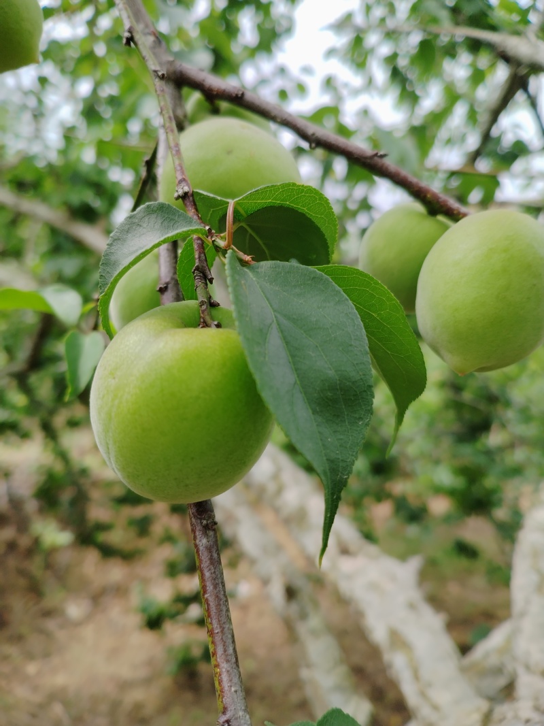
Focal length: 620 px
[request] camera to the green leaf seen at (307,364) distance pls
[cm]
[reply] 13.4 centimetres.
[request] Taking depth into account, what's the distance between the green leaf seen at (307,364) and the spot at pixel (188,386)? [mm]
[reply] 26 millimetres.
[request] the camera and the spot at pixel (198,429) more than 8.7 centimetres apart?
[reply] Yep.
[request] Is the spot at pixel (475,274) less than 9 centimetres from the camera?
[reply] Nope.
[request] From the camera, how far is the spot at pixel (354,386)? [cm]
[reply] 13.4 centimetres.
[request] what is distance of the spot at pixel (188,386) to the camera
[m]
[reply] 0.134 metres.
